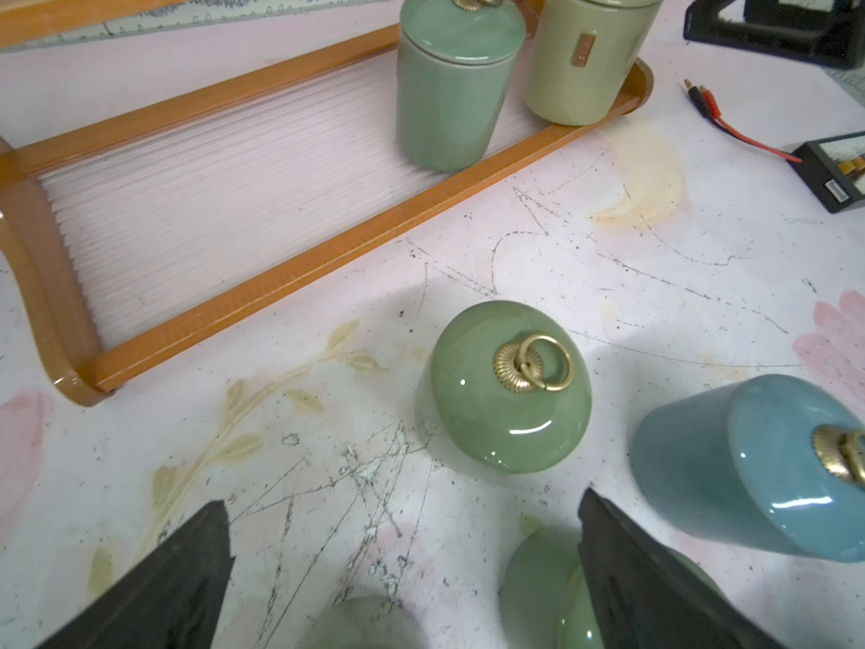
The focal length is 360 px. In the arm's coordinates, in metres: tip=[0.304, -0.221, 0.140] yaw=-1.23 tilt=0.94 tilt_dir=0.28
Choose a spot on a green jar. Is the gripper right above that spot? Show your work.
Green jar: pixel (510, 386)
Where the gripper would land: (388, 517)
Error right in the image ≈ 0.047 m
Error up in the image ≈ 0.046 m
Image right, in the arm's axes = (cos(yaw), sin(yaw)) = (cos(-1.23), sin(-1.23)) = (0.334, -0.942)
Image up, in the arm's axes = (-sin(yaw), cos(yaw)) = (0.942, 0.334)
Move = error right × image right + error up × image up = 0.047 × (0.334, -0.942) + 0.046 × (0.942, 0.334) = (0.059, -0.029) m
New position = tip + move = (0.304, -0.221) + (0.059, -0.029) = (0.363, -0.250) m
Distance to move = √(0.059² + (-0.029)²) = 0.066 m
Lined up (within 0.02 m)? 0.066 ≥ 0.02, so no
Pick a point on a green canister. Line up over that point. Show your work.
Green canister: pixel (459, 37)
Where the gripper would land: (388, 517)
Error right in the image ≈ 0.032 m
Error up in the image ≈ 0.234 m
Image right, in the arm's axes = (cos(yaw), sin(yaw)) = (cos(-1.23), sin(-1.23)) = (0.334, -0.942)
Image up, in the arm's axes = (-sin(yaw), cos(yaw)) = (0.942, 0.334)
Move = error right × image right + error up × image up = 0.032 × (0.334, -0.942) + 0.234 × (0.942, 0.334) = (0.231, 0.048) m
New position = tip + move = (0.304, -0.221) + (0.231, 0.048) = (0.535, -0.173) m
Distance to move = √(0.231² + 0.048²) = 0.236 m
Lined up already (within 0.02 m)? 0.236 ≥ 0.02, so no
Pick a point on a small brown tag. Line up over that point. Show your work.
Small brown tag: pixel (585, 41)
Where the gripper would land: (388, 517)
Error right in the image ≈ 0.130 m
Error up in the image ≈ 0.279 m
Image right, in the arm's axes = (cos(yaw), sin(yaw)) = (cos(-1.23), sin(-1.23)) = (0.334, -0.942)
Image up, in the arm's axes = (-sin(yaw), cos(yaw)) = (0.942, 0.334)
Move = error right × image right + error up × image up = 0.130 × (0.334, -0.942) + 0.279 × (0.942, 0.334) = (0.306, -0.029) m
New position = tip + move = (0.304, -0.221) + (0.306, -0.029) = (0.610, -0.250) m
Distance to move = √(0.306² + (-0.029)²) = 0.307 m
Lined up already (within 0.02 m)? 0.307 ≥ 0.02, so no
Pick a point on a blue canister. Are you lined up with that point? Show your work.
Blue canister: pixel (758, 465)
Where the gripper would land: (388, 517)
Error right in the image ≈ 0.159 m
Error up in the image ≈ 0.018 m
Image right, in the arm's axes = (cos(yaw), sin(yaw)) = (cos(-1.23), sin(-1.23)) = (0.334, -0.942)
Image up, in the arm's axes = (-sin(yaw), cos(yaw)) = (0.942, 0.334)
Move = error right × image right + error up × image up = 0.159 × (0.334, -0.942) + 0.018 × (0.942, 0.334) = (0.070, -0.144) m
New position = tip + move = (0.304, -0.221) + (0.070, -0.144) = (0.374, -0.365) m
Distance to move = √(0.070² + (-0.144)²) = 0.160 m
Lined up (within 0.02 m)? 0.160 ≥ 0.02, so no
